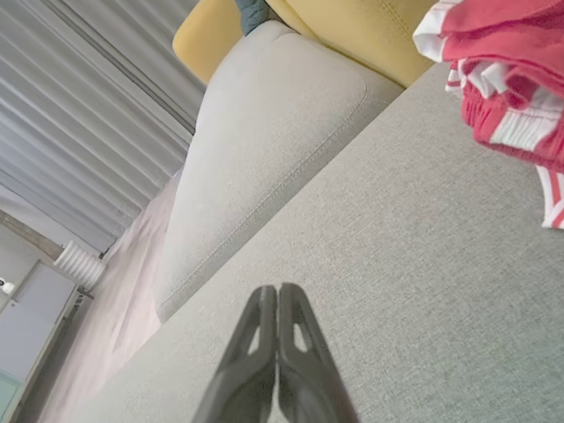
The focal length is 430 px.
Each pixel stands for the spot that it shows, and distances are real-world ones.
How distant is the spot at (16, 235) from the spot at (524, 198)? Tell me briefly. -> Somewhere around 401 cm.
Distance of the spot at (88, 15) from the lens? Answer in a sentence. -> It's 348 cm away.
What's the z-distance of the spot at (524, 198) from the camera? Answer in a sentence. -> The camera is 22 cm from the spot at (524, 198).
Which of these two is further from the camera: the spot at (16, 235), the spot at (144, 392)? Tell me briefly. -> Probably the spot at (16, 235).
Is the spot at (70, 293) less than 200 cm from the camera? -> no
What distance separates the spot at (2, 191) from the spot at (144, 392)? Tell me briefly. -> approx 409 cm
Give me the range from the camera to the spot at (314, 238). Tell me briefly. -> 35 cm or so.
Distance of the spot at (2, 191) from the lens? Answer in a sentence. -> That's 375 cm.
